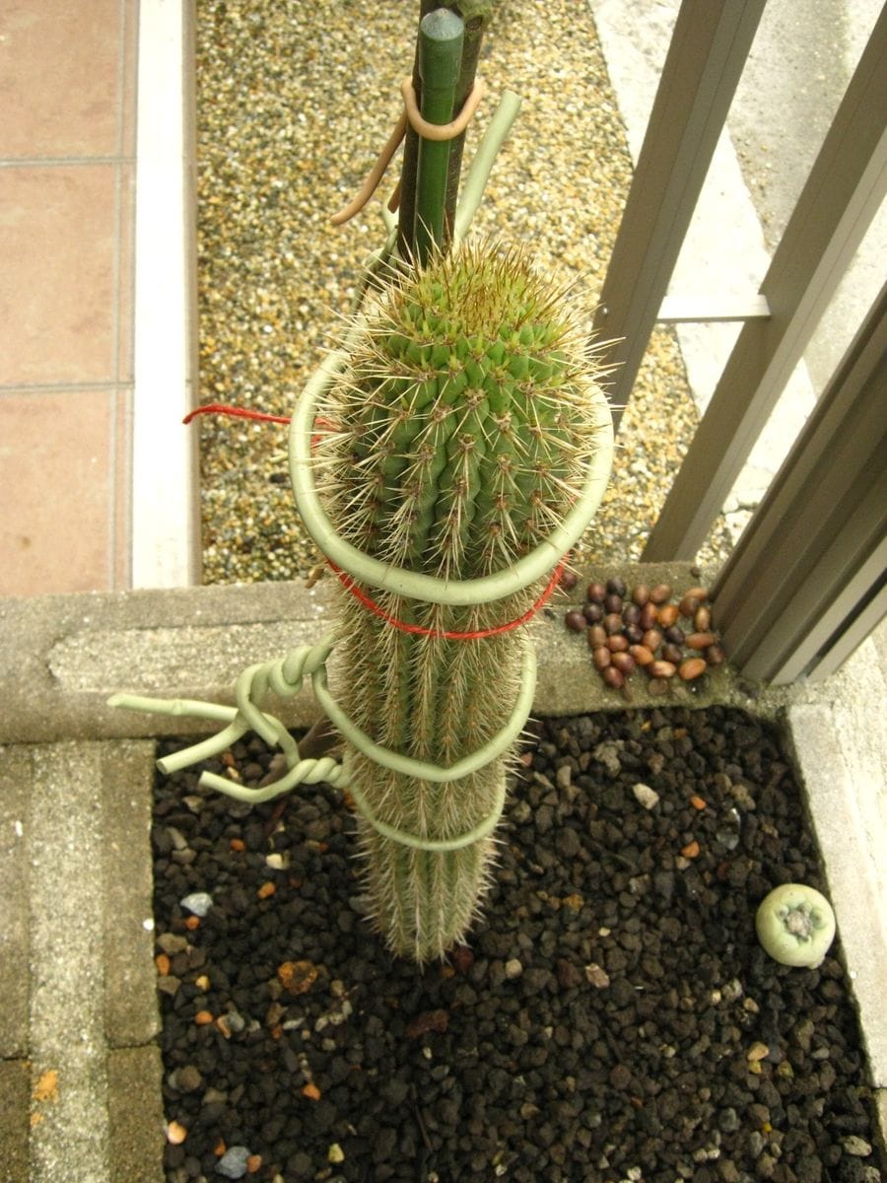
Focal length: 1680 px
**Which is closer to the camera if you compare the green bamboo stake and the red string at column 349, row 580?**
The green bamboo stake.

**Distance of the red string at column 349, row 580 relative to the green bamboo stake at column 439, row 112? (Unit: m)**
0.258 m.

